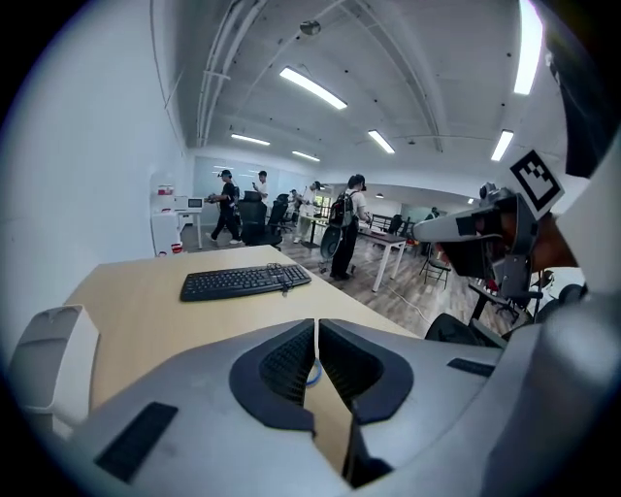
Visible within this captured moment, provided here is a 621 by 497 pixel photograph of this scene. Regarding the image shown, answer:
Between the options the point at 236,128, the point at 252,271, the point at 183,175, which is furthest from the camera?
the point at 236,128

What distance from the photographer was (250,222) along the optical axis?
6.167 feet

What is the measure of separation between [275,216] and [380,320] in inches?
95.43

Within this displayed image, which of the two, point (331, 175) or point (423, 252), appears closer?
point (423, 252)

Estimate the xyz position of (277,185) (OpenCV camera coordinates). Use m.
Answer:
(-1.338, -2.297, 5.186)

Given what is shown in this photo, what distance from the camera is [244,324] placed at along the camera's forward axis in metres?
0.312

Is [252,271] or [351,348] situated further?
[252,271]

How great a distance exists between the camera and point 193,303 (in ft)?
1.086

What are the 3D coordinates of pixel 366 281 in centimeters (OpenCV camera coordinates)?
(81.8, 52.8, 219.1)

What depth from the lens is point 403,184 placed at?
13.447 ft

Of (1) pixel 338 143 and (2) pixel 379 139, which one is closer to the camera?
(2) pixel 379 139

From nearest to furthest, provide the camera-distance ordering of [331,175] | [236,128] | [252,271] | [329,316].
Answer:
[329,316] → [252,271] → [236,128] → [331,175]

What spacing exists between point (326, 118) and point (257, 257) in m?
4.587

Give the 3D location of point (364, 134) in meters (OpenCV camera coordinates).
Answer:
(1.563, -3.498, 3.770)

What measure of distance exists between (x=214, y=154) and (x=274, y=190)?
7.766ft

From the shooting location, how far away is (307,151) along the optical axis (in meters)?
5.206

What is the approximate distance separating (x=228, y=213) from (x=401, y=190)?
5548mm

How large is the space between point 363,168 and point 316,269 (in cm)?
429.2

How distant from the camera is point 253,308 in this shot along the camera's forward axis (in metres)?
0.373

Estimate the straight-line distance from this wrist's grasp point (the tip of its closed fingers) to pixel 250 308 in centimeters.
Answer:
33.9

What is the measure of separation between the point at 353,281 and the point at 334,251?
62.3cm

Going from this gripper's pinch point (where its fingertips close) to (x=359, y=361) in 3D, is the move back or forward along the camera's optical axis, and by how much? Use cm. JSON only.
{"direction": "back", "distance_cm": 4.3}

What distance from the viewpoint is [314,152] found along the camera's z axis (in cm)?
536.1

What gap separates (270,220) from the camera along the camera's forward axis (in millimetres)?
2503

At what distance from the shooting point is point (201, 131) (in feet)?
8.065

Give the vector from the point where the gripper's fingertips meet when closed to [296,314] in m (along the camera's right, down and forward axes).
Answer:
(-0.055, 0.131, 0.267)

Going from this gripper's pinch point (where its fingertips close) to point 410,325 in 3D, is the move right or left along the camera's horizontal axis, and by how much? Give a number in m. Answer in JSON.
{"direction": "right", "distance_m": 1.036}
